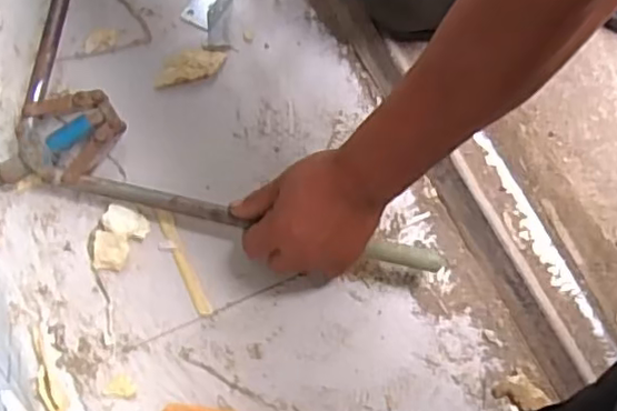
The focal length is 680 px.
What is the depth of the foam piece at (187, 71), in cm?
64.5
